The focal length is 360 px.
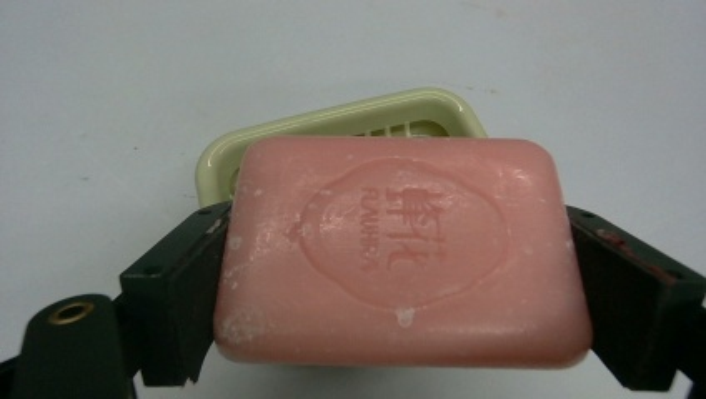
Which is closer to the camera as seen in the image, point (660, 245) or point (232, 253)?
point (232, 253)

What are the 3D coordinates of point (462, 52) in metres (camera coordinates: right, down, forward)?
(0.067, -0.091, 0.221)

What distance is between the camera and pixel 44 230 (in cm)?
16.1

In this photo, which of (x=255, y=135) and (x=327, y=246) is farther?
(x=255, y=135)

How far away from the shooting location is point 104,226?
16.3cm

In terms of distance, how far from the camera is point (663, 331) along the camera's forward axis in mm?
61

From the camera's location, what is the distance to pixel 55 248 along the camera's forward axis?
158mm

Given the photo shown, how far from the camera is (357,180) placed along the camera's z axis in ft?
0.26

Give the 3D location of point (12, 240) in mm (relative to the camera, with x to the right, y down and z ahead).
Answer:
(-150, 18, 158)

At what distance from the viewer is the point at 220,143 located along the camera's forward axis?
147 millimetres

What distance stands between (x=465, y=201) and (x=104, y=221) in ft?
0.54

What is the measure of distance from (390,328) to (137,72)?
20.9 cm

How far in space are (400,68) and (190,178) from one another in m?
0.13

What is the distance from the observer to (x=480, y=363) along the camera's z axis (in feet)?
0.22

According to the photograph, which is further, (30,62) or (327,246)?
(30,62)

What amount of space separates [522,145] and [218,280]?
7.5cm

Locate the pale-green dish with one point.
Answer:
[250, 142]

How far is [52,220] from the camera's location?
163 mm
